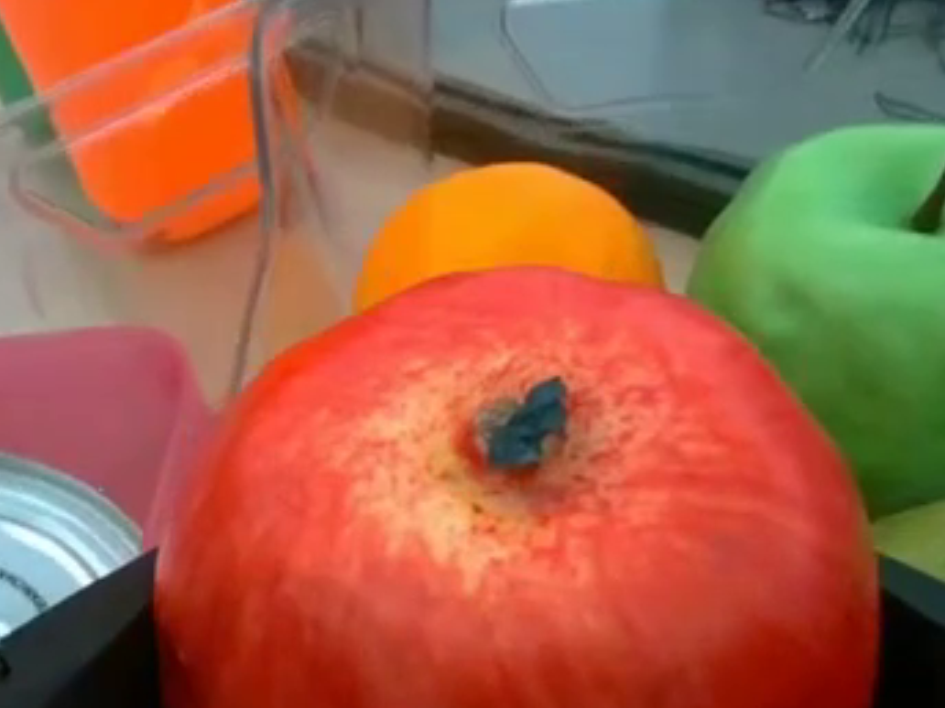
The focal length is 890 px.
If the arm must stay on the far side of the red pomegranate from the green apple, which side of the red pomegranate should it be on, left or right?
Left

Were both items moved onto the same ray from the camera without changing their distances, which would be the occluded one, the green apple or the red pomegranate?
The green apple

Does the green apple miss out on being the more distant of it and the red pomegranate from the lens?
No

If a robot misplaced the red pomegranate onto the green apple's location, which direction in the image fixes it, right or left?
Left

Which is nearer to bumping into the bottom border of the picture: the red pomegranate or the green apple?
The red pomegranate

